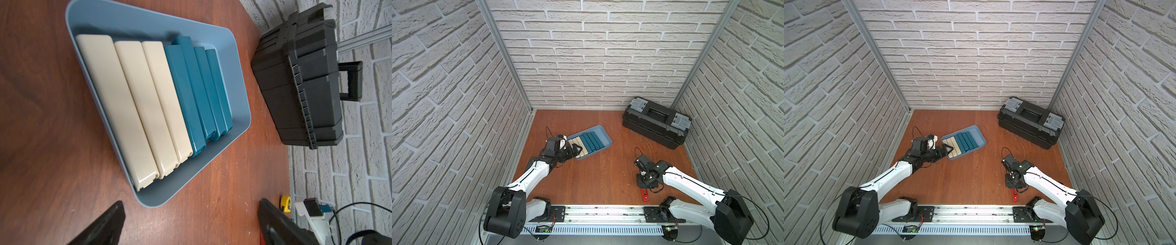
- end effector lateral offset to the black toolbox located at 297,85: Right: 11.4 inches.
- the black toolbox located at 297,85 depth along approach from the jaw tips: 12.8 inches.
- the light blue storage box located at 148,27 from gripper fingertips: 7.4 inches.
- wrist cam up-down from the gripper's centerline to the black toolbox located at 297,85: Up: 0.3 inches.
